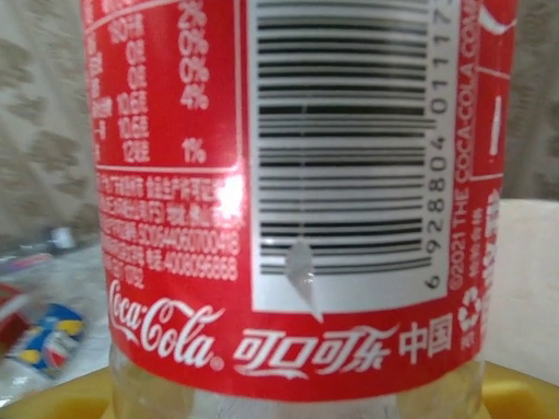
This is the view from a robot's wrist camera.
farther from viewpoint point (463, 361) vs point (39, 92): point (39, 92)
point (224, 319) depth value (cm): 5.8
point (7, 224) distance to camera (cm): 65.3
